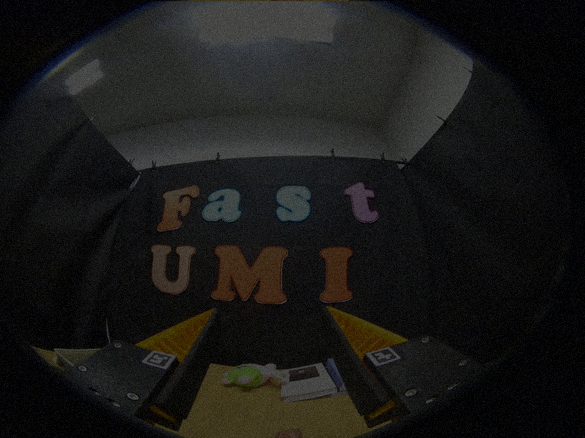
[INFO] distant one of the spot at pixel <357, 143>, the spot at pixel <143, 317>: The spot at pixel <357, 143>.
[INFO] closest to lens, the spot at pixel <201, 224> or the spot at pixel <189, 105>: The spot at pixel <201, 224>.
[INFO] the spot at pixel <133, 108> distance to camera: 6 ft.
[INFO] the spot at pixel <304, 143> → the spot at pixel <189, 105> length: 6 ft.
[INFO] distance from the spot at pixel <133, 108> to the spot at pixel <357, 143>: 12 ft.
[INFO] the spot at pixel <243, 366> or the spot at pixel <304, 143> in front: The spot at pixel <243, 366>.
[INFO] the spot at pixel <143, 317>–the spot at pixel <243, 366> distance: 2 ft.
